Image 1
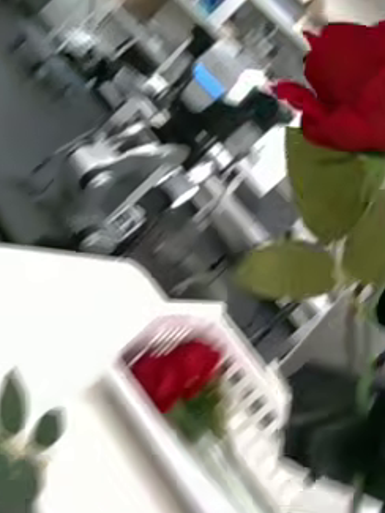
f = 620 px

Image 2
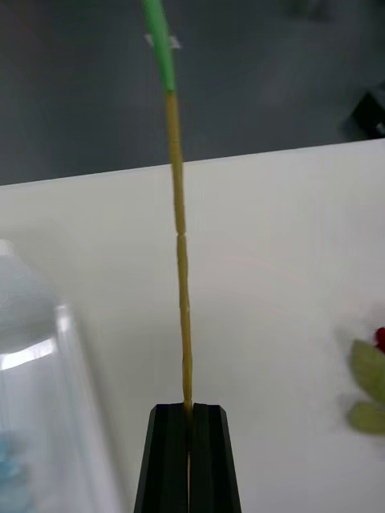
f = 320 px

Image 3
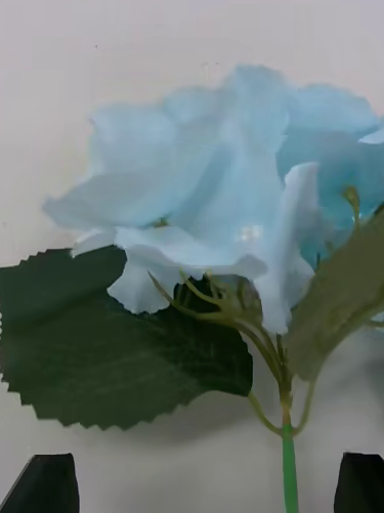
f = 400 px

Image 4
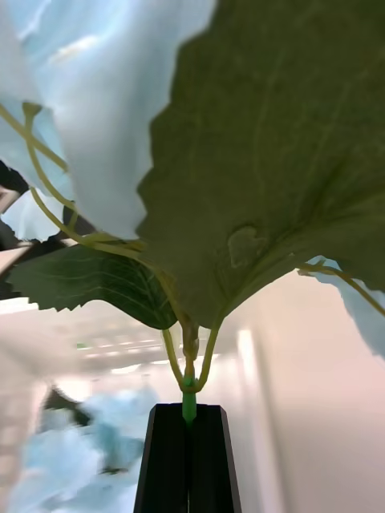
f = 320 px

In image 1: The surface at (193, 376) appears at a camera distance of 80 cm.
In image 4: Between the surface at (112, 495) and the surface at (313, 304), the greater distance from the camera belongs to the surface at (313, 304).
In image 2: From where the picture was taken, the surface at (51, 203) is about 39 cm away.
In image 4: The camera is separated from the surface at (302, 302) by 36 cm.
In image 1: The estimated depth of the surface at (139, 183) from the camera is 246 cm.
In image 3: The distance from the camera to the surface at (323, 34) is 22 cm.
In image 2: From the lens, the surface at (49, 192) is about 39 cm away.
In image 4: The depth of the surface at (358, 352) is 33 cm.
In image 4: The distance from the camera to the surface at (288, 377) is 33 cm.
